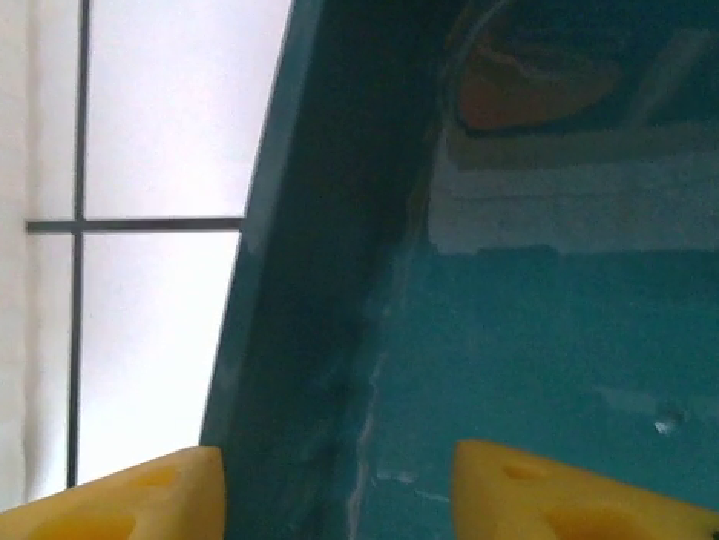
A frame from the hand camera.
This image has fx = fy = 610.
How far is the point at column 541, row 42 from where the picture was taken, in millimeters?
140
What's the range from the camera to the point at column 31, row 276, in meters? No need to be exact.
0.18
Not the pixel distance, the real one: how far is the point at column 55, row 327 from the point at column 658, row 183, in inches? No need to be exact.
7
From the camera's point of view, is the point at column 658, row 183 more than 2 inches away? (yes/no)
Yes
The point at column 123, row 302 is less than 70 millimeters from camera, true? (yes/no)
No
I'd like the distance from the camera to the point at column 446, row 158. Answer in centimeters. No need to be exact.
15
